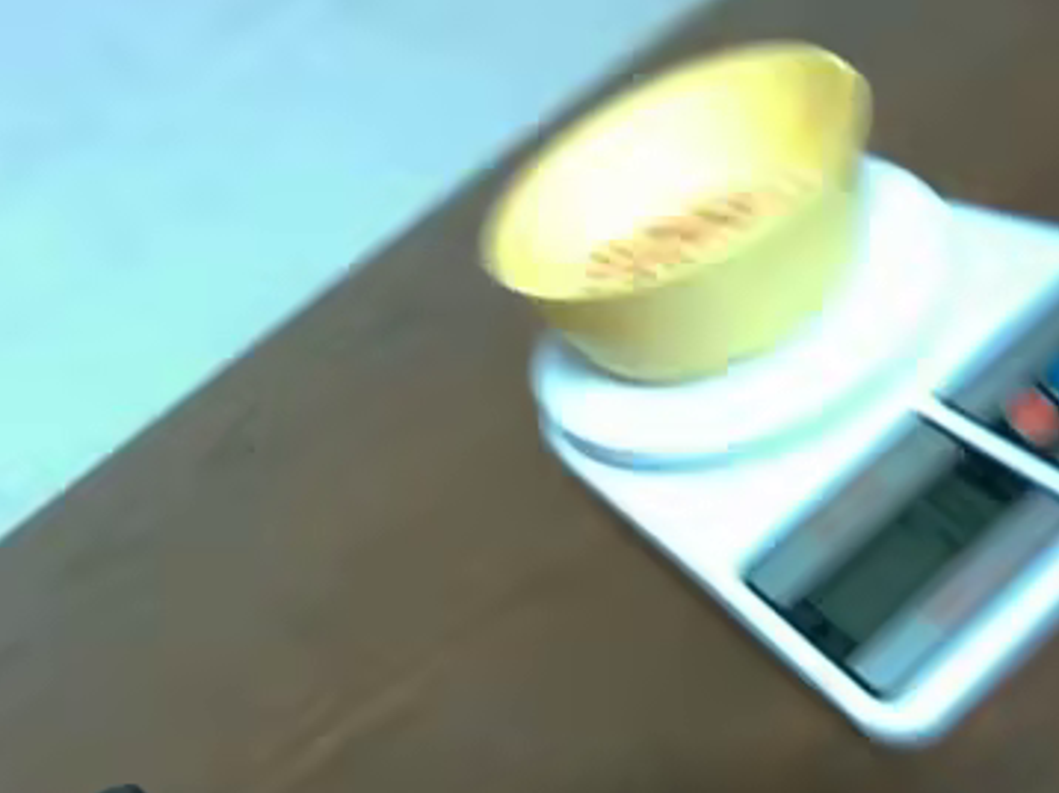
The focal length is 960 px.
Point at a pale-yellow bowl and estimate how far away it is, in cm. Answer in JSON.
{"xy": [746, 122], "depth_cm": 31.6}
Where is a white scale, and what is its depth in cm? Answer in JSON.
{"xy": [906, 483], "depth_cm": 24.8}
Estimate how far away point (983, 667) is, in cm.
21.5
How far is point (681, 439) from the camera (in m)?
0.276
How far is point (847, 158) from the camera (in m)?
0.257
